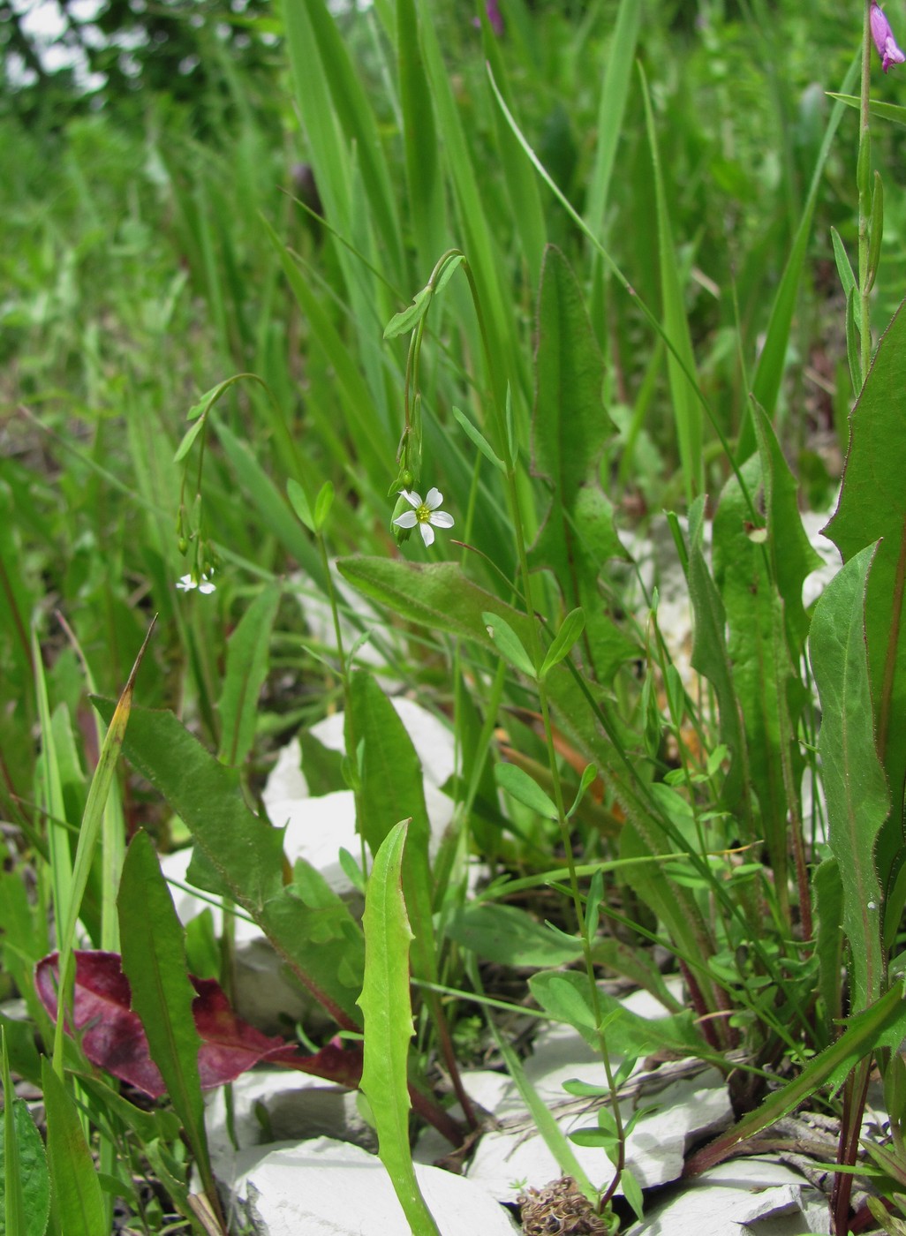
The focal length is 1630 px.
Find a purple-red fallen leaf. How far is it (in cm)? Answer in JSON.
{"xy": [210, 1017], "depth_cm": 20.7}
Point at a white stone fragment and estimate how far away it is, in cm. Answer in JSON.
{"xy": [280, 1116], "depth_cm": 21.2}
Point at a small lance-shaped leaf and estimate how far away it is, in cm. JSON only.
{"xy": [849, 764], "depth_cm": 16.8}
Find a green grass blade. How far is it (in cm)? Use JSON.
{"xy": [676, 329], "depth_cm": 23.7}
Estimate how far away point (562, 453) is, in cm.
21.3
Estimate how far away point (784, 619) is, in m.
0.203
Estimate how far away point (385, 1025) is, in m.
0.169
